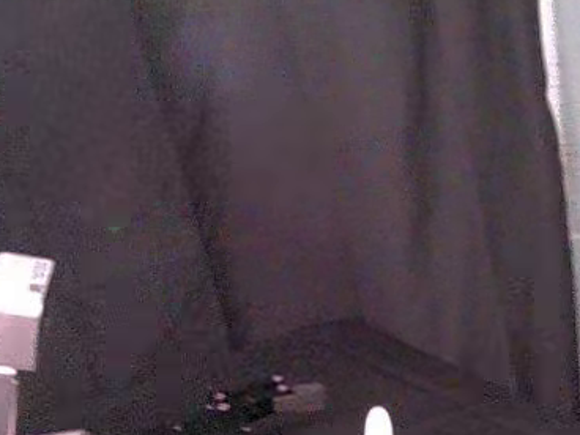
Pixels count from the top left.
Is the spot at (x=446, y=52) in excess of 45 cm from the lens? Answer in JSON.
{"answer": true}

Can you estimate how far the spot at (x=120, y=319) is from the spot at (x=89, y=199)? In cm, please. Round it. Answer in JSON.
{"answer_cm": 16}

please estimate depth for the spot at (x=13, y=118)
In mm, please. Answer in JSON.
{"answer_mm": 731}

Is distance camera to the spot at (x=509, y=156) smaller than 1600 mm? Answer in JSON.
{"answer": true}

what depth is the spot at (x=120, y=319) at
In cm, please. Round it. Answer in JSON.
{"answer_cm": 80}

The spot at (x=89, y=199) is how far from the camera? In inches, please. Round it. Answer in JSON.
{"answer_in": 30}

